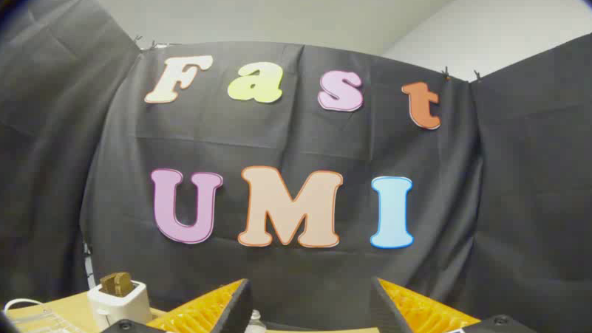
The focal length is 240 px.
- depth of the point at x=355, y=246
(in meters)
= 0.804
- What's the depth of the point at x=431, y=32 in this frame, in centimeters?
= 162.5
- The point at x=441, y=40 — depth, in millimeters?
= 1464
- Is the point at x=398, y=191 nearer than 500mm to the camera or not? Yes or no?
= No
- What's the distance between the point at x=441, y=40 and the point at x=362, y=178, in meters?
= 1.675
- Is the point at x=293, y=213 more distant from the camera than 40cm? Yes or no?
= Yes
